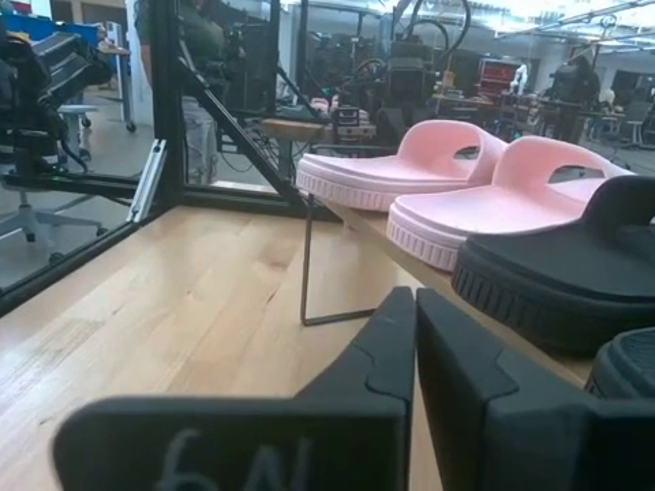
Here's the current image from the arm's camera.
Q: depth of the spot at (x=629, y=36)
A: Maybe 303.8 cm.
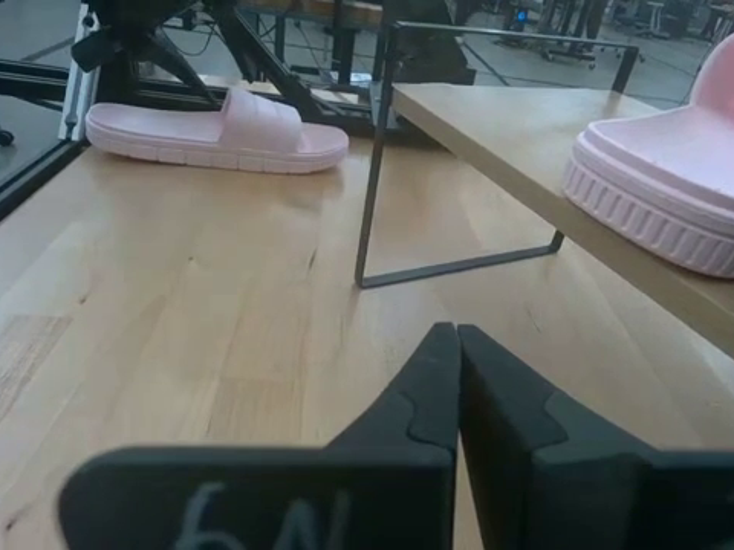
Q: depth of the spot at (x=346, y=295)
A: Maybe 35.9 cm.
